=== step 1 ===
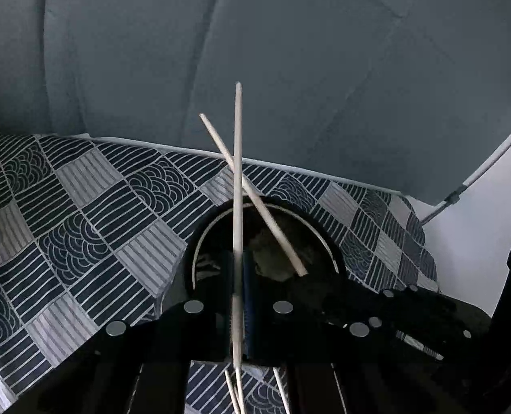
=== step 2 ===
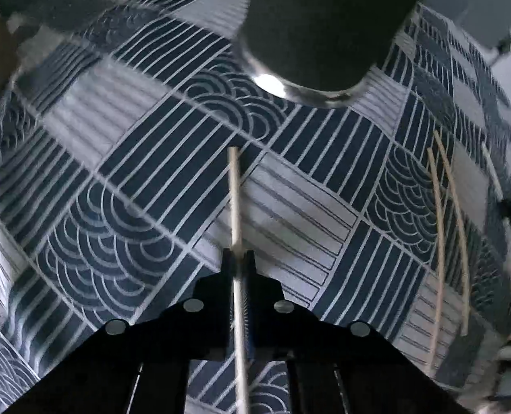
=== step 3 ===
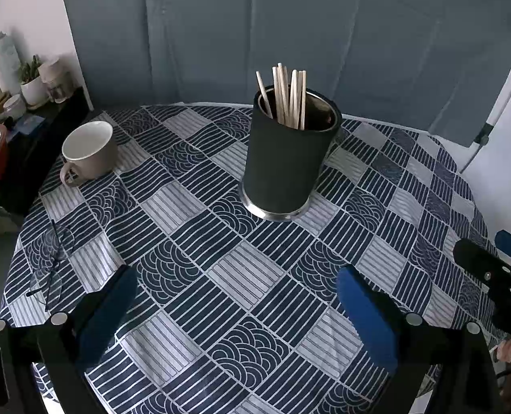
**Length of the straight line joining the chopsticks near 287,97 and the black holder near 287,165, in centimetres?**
9.4 cm

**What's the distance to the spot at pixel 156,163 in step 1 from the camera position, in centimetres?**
33.5 cm

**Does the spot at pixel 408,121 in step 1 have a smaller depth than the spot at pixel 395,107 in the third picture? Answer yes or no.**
yes

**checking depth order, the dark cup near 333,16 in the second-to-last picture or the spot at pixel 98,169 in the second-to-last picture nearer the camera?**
the dark cup near 333,16 in the second-to-last picture

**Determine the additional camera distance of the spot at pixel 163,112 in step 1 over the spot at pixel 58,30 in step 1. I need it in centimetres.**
14.4 cm

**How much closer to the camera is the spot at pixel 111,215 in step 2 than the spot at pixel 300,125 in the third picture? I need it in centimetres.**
20.0 cm

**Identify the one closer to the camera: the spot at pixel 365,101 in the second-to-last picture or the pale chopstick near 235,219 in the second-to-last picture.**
the pale chopstick near 235,219 in the second-to-last picture

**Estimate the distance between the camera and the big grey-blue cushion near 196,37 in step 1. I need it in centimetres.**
21.3 cm

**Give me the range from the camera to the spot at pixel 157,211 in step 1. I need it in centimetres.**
29.9 cm

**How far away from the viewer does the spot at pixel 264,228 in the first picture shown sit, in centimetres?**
16.4 cm

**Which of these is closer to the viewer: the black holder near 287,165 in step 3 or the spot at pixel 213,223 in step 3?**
the black holder near 287,165 in step 3

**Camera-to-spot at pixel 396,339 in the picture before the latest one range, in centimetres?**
13.5 cm

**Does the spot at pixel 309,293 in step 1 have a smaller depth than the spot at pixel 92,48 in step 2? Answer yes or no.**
yes

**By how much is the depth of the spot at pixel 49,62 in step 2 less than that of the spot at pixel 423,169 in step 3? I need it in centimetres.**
36.2 cm

